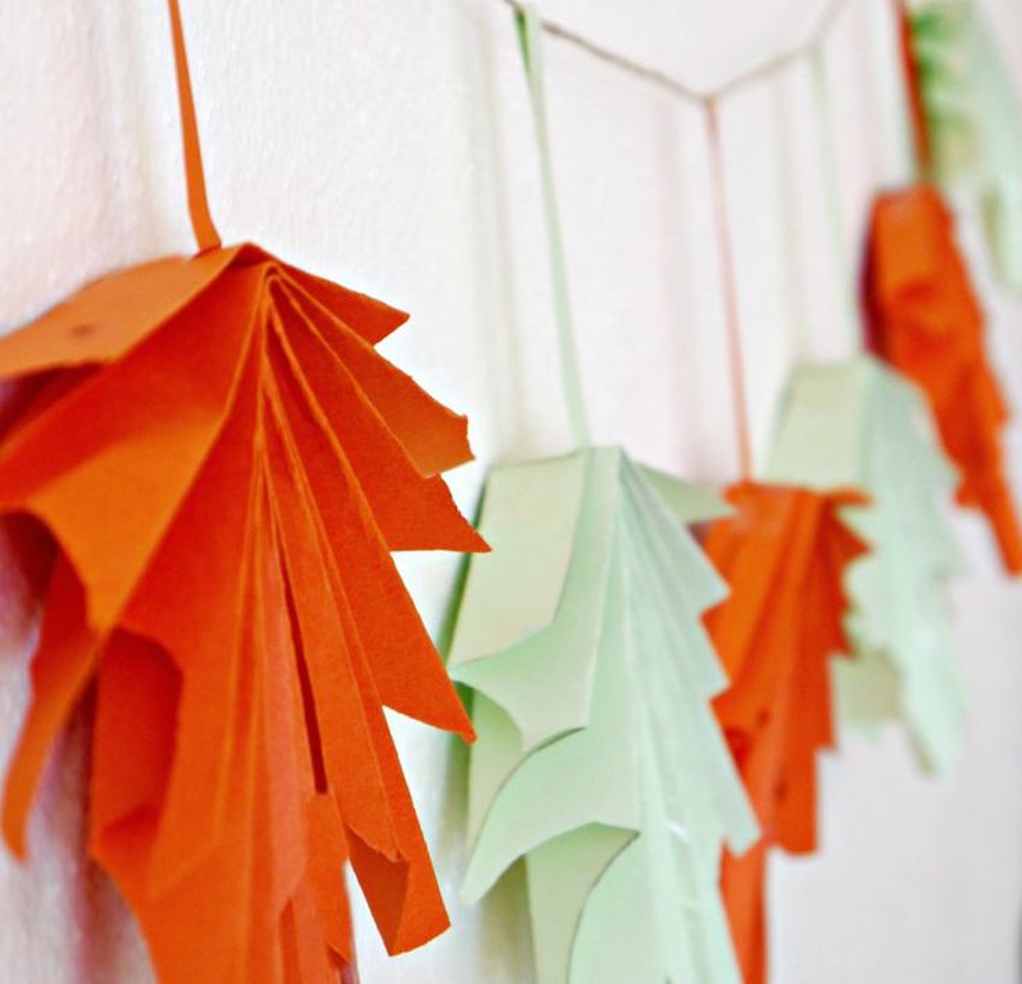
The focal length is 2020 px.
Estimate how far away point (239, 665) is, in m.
0.450
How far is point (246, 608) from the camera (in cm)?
45.4
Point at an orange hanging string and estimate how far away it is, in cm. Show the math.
Pixel: (729, 292)
Edge pixels: (710, 100), (746, 478)
Apparent size = √((746 - 710)² + (478 - 100)²) = 380 px
Real size ≈ 13.1 cm
Distance from the camera = focal length × real size / apparent size = 2020 × 13.1 / 380 = 69.6 cm
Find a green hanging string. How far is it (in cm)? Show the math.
Pixel: (835, 197)
Edge pixels: (815, 47), (857, 350)
Apparent size = √((857 - 815)² + (350 - 47)²) = 306 px
Real size ≈ 11.7 cm
Distance from the camera = focal length × real size / apparent size = 2020 × 11.7 / 306 = 77.2 cm
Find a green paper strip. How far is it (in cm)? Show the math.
Pixel: (553, 222)
Edge pixels: (528, 6), (578, 443)
Apparent size = √((578 - 528)² + (443 - 6)²) = 440 px
Real size ≈ 12.8 cm
Distance from the camera = focal length × real size / apparent size = 2020 × 12.8 / 440 = 58.8 cm
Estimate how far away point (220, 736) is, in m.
0.444
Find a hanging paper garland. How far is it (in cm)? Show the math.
Pixel: (894, 521)
Edge pixels: (817, 54), (928, 765)
Apparent size = √((928 - 817)² + (765 - 54)²) = 720 px
Real size ≈ 26.7 cm
Distance from the camera = focal length × real size / apparent size = 2020 × 26.7 / 720 = 74.9 cm
